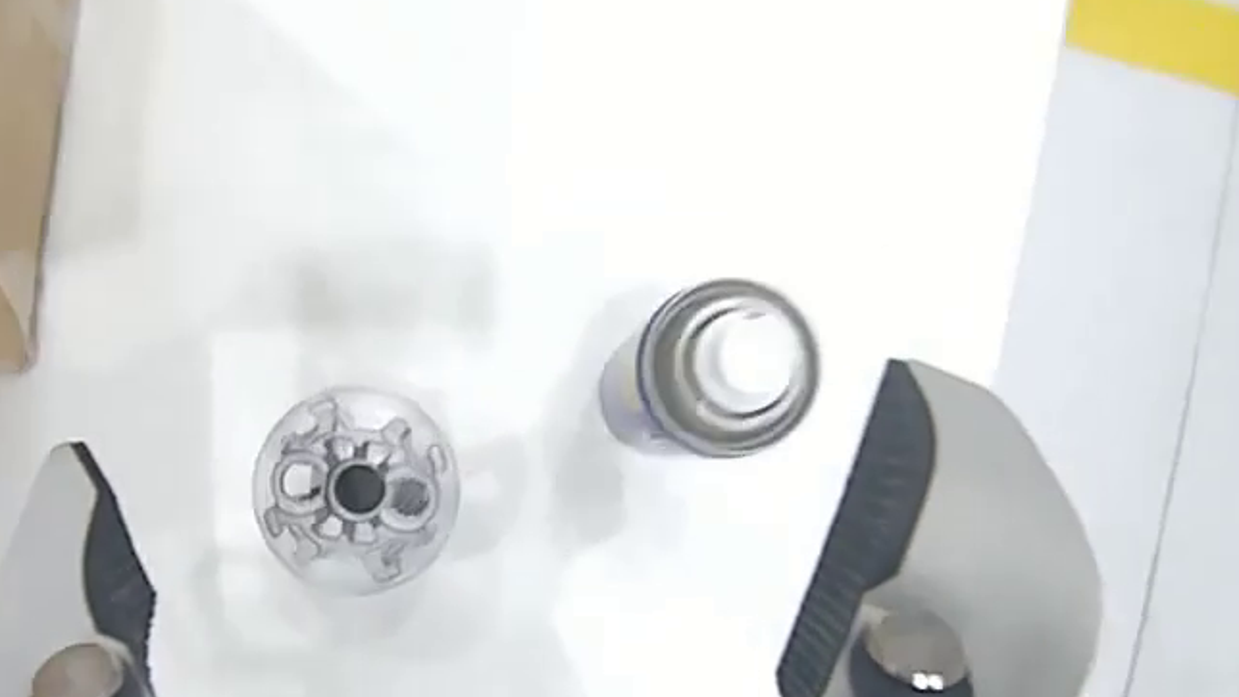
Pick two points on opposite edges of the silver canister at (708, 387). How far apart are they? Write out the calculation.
True span ≈ 4.4 cm
Endpoints: (708, 282), (708, 459)
Apparent span = 459 − 282 = 177 px
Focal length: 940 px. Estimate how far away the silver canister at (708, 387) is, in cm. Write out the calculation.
Depth = focal length × true span ÷ apparent span = 940 × 4.4 ÷ 177 = 23.4 cm
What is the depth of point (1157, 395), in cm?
95.6
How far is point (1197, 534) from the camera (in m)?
0.942
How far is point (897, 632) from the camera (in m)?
0.083
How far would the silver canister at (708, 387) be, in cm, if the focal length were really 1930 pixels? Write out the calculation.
Depth = focal length × true span ÷ apparent span = 1930 × 4.4 ÷ 177 = 48.0 cm
